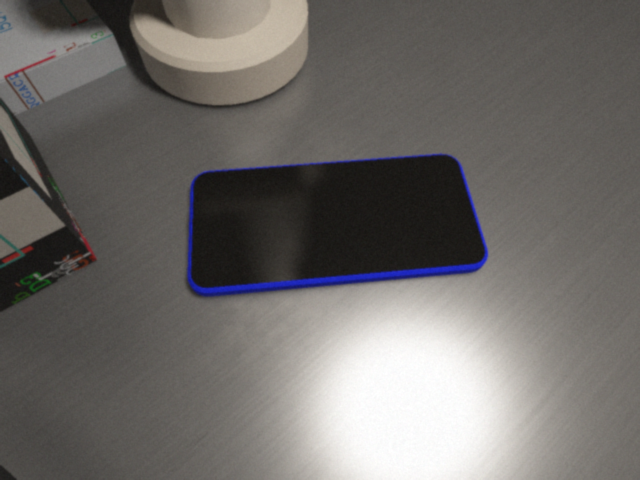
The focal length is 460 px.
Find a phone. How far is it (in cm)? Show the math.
Position in the image: (331, 224)
Edge pixels: (189, 235), (474, 209)
Span in the image = sqrt((474 - 189)**2 + (235 - 209)**2) = 286 px
True span ~ 15.9 cm
Depth = focal length * true span / span in the image = 460 * 15.9 / 286 = 25.6 cm
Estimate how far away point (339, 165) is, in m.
0.28
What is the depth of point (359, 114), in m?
0.31
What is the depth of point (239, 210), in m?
0.26
